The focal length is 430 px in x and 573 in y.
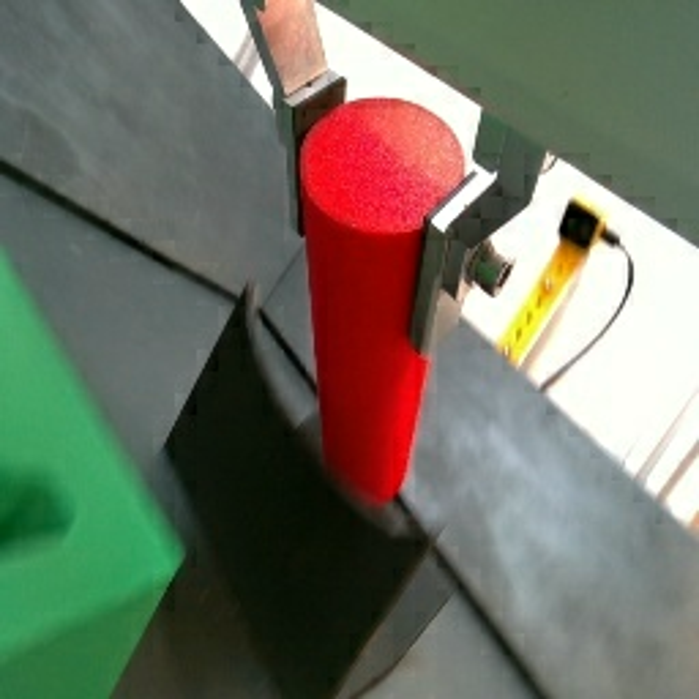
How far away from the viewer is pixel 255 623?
0.550 feet

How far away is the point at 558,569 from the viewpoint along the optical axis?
1.147ft

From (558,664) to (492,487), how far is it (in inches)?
4.46

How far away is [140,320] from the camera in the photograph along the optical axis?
0.288 metres

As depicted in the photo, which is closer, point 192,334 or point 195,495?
point 195,495

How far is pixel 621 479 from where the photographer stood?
0.402 m

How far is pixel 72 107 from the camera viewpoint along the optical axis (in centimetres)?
33.2

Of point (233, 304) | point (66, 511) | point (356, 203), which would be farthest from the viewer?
point (233, 304)

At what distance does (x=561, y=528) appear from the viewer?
37.0 centimetres

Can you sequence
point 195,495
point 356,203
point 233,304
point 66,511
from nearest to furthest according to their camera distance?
point 66,511, point 356,203, point 195,495, point 233,304

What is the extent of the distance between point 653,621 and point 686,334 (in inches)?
10.91

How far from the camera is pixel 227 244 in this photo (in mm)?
465

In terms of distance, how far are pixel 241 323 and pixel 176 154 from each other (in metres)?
0.279

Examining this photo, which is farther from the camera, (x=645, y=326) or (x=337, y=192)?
(x=645, y=326)

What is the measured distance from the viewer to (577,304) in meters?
0.552

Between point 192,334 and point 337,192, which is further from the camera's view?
point 192,334

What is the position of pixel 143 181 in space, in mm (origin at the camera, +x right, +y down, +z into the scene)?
(-177, -115, 380)

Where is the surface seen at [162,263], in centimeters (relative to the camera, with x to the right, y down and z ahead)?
(-16.8, -6.3, 39.9)

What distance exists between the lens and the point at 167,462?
0.668 feet

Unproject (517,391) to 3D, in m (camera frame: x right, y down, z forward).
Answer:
(0.188, 0.032, 0.455)

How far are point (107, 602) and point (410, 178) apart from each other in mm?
103

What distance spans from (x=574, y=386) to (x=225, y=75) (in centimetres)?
50.4

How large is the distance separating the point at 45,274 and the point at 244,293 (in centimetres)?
13.4
